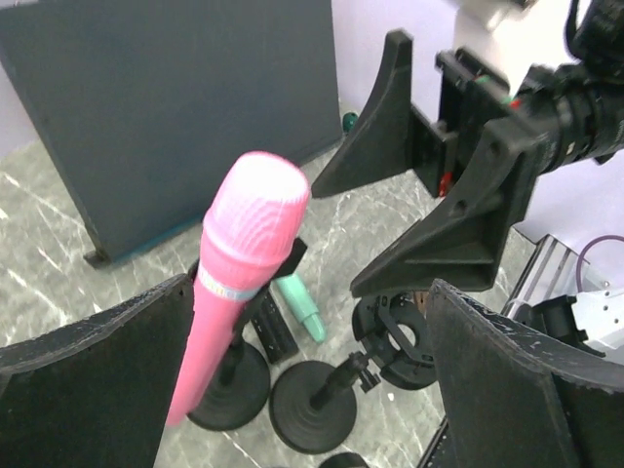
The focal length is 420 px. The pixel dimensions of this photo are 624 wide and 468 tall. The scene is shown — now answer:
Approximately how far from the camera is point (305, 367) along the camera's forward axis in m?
0.534

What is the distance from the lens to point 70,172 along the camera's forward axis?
46.9 cm

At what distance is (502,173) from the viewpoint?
7.07 inches

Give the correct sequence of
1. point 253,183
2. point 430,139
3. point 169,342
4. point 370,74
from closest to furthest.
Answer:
point 169,342 → point 253,183 → point 430,139 → point 370,74

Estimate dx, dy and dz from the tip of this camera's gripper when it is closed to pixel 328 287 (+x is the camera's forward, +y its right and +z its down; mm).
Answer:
(473, 25, 60)

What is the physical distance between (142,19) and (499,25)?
408 mm

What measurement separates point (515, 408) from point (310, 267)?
1.841ft

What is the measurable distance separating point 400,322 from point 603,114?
243 mm

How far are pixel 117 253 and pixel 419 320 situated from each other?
381mm

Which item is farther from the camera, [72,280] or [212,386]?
[72,280]

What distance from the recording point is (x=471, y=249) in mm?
224

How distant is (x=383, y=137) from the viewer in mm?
288

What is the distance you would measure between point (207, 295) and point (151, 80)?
37.0cm

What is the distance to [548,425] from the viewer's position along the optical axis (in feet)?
0.209

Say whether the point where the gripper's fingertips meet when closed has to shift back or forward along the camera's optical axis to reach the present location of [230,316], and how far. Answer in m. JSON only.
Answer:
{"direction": "forward", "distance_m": 0.084}

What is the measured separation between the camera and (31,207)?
58.2cm

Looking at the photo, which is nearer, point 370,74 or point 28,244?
point 28,244

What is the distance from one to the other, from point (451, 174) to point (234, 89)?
0.394 meters

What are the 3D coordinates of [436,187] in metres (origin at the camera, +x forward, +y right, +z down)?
(0.282, 0.084, -0.031)

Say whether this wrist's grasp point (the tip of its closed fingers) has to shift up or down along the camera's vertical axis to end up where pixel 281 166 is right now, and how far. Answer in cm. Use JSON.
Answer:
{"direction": "up", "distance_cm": 4.9}

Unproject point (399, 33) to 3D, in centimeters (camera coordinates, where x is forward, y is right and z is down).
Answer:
(25.5, 5.3, -12.2)

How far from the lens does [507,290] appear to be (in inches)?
27.63

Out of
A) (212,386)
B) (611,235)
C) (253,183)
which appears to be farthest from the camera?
(611,235)

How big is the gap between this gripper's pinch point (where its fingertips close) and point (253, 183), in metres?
0.060

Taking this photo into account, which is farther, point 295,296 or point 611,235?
point 611,235

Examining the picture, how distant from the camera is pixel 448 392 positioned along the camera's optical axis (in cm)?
11.4

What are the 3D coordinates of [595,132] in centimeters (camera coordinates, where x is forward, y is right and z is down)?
(23.2, 16.1, -5.8)
